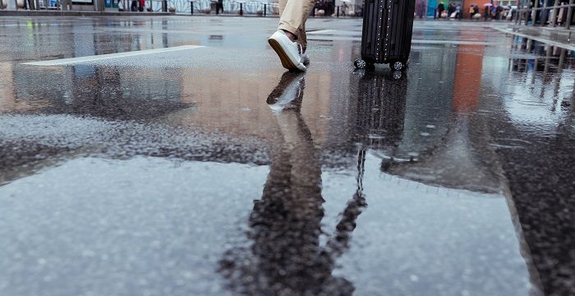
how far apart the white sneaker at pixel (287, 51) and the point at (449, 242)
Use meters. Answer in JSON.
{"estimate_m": 1.79}
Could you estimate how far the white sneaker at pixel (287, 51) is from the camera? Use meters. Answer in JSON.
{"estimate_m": 4.21}
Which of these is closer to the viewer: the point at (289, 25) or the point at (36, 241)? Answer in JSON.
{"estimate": "point at (36, 241)"}
